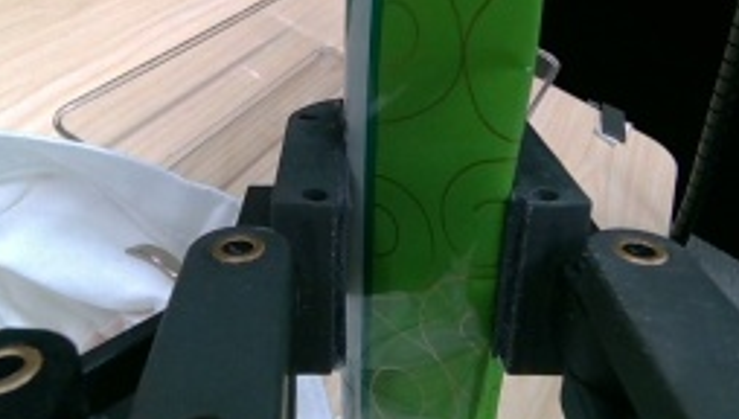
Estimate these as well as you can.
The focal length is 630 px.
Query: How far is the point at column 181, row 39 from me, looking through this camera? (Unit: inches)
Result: About 16.4in.
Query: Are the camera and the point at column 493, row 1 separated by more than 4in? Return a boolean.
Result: False
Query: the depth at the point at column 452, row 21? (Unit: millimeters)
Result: Depth: 73mm.
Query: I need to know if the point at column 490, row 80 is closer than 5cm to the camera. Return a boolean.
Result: False
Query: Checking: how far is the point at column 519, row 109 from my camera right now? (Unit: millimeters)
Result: 78mm, roughly.
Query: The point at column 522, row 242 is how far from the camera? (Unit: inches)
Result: Maybe 3.3in.
